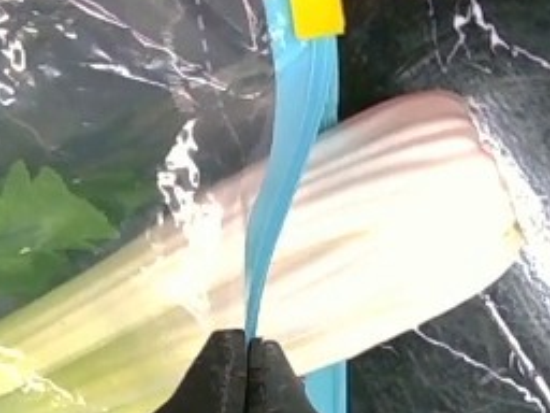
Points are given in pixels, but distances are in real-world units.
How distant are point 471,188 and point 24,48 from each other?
0.12 meters

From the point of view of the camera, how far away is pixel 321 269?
215mm

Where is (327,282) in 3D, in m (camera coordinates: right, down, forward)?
(0.013, 0.020, 0.216)

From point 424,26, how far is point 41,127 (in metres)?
0.11

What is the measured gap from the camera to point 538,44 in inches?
9.47

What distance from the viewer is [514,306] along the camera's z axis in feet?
0.81

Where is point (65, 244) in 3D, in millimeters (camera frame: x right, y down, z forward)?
(-61, 11, 244)

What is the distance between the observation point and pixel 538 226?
0.24 m

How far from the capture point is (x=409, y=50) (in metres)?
0.24

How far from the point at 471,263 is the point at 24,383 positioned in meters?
0.13

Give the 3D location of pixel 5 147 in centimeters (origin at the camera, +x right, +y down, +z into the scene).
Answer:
(-8.0, -1.7, 24.7)

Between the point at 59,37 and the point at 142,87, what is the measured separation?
26 millimetres

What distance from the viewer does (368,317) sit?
0.716 feet

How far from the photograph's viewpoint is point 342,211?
21.3 centimetres

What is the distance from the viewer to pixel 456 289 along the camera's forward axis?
0.707ft

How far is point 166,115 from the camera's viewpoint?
23.4 cm
